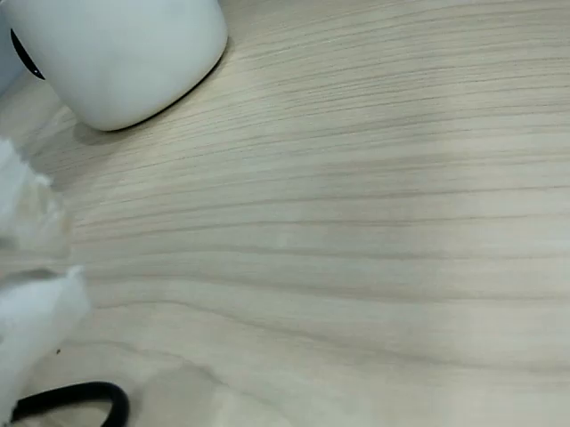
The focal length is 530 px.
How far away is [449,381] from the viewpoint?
3.25 inches

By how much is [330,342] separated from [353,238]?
26mm

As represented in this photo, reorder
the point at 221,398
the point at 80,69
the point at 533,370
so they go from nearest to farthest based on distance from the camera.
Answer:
the point at 533,370 < the point at 221,398 < the point at 80,69

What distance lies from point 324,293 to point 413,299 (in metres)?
0.02

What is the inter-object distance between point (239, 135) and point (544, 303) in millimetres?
111

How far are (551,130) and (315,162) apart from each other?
62mm

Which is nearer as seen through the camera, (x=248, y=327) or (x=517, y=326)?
(x=517, y=326)

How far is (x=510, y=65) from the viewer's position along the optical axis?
0.440 feet

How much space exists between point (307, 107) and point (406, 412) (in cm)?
10.4

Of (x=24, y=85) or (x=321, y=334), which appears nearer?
(x=321, y=334)

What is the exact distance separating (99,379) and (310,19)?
0.549 ft

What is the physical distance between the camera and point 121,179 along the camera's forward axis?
181mm

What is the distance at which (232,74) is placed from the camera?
7.95 inches

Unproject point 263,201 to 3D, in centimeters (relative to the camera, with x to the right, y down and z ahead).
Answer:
(-1.2, -0.6, 13.6)

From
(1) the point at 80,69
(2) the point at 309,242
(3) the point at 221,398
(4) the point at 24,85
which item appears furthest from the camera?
(4) the point at 24,85

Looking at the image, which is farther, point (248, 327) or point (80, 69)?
point (80, 69)

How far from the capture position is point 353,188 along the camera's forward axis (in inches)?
4.94

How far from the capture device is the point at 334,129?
145 mm

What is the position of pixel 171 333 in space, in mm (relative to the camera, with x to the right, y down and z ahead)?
(-32, 25, 117)

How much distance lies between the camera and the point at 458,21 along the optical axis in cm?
16.2

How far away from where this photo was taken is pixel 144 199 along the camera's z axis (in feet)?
0.54

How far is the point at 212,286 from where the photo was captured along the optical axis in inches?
4.81

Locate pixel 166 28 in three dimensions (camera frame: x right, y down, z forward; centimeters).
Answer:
(-5.4, -7.4, 18.0)
